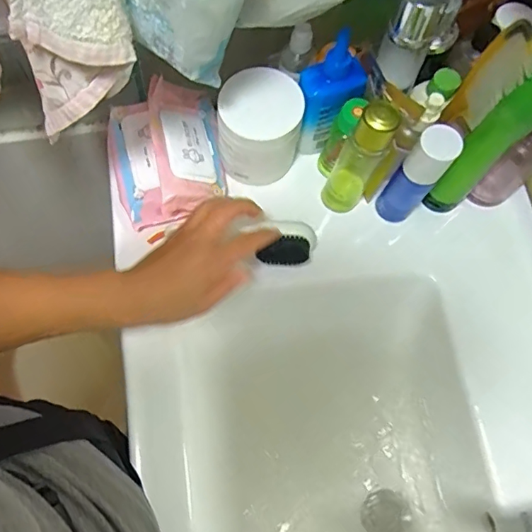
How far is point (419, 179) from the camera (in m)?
0.51
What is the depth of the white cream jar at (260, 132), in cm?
57.4
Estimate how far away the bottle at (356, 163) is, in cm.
52.7
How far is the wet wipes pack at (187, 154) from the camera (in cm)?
59.7
